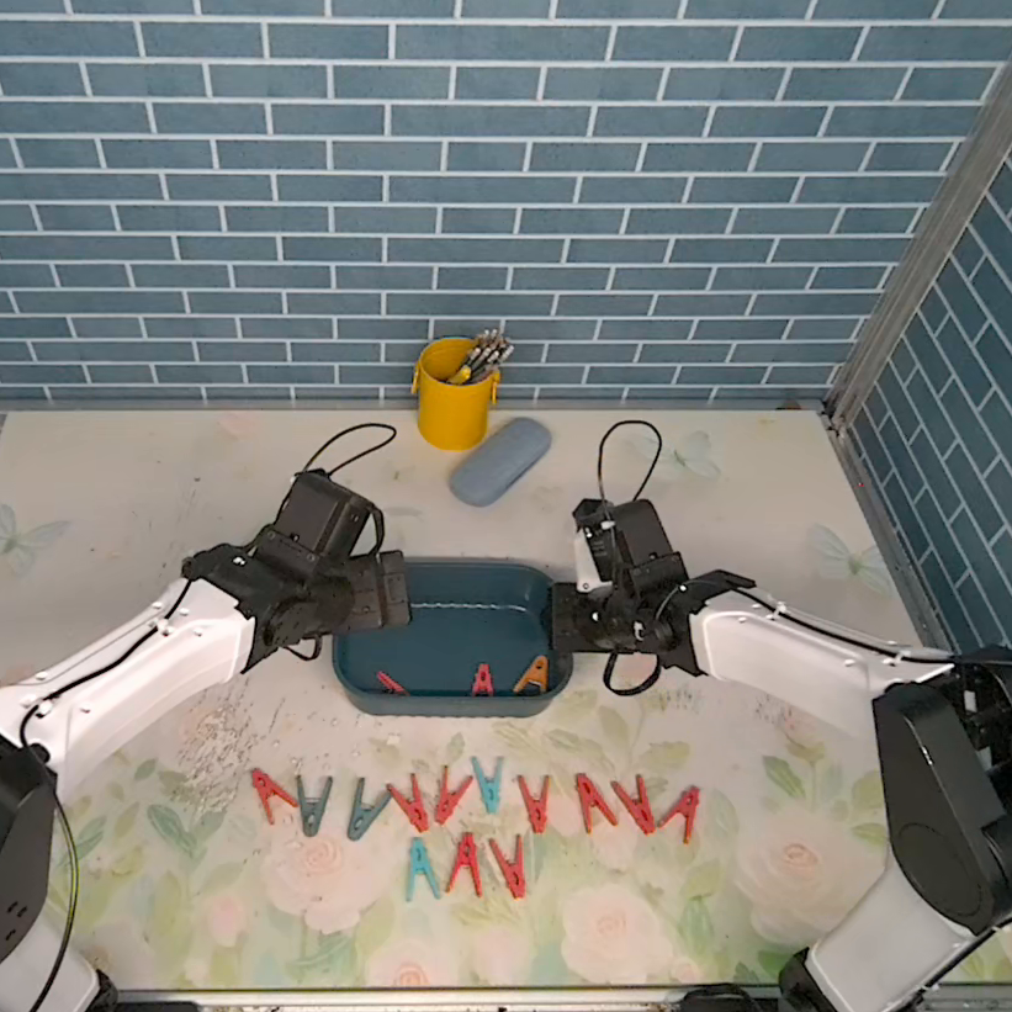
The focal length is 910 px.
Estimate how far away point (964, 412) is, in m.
1.021
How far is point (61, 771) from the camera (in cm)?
47.0
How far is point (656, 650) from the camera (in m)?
0.698
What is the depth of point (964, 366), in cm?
102.1
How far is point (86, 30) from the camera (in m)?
0.883
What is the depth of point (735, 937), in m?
0.817
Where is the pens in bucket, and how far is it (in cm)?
(491, 350), 105.9 cm
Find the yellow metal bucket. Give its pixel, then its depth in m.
(454, 407), 1.142 m
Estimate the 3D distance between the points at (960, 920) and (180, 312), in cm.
98.6
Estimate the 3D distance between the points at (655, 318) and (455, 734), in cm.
58.9
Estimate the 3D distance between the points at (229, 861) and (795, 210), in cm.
93.2
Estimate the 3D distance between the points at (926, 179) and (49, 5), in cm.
94.5
